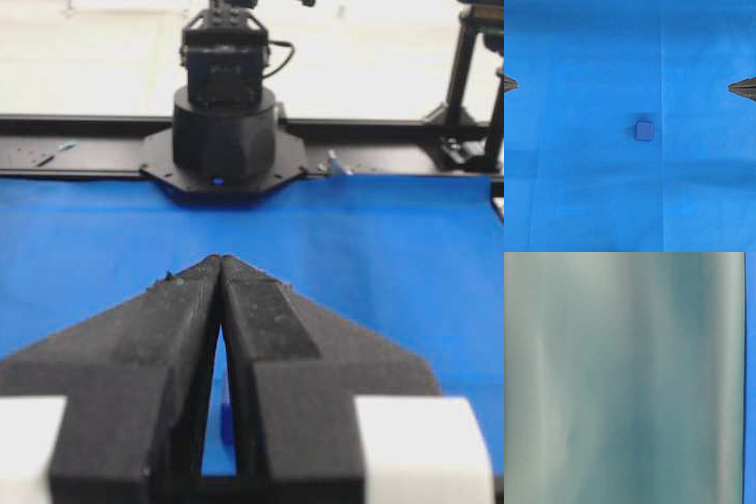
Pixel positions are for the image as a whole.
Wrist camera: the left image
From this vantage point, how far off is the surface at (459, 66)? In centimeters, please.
89.6
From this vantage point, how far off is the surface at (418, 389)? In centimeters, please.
8.6
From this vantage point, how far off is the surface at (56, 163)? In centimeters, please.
83.2
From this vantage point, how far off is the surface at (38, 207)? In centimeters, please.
73.8
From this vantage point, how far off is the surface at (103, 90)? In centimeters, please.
252.8
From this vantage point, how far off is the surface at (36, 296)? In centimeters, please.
60.7
